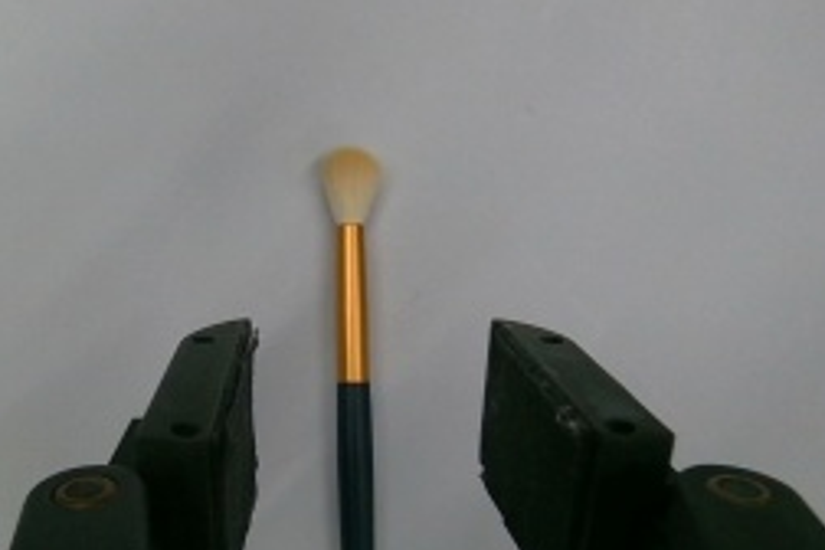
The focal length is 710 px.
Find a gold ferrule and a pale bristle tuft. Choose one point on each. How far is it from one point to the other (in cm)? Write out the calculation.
Gold ferrule: at (351, 230), depth ≈ 15.8 cm
Pale bristle tuft: at (351, 171), depth ≈ 15.7 cm
Offset in the image plane ≈ 1.3 cm
Depth offset = 15.8 - 15.7 = 0.1 cm
Total distance = sqrt(offset in the image plane^2 + depth offset^2) = sqrt(1.3^2 + 0.1^2) = 1.3 cm
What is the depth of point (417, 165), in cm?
16.5
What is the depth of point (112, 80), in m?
0.160
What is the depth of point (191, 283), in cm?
16.1
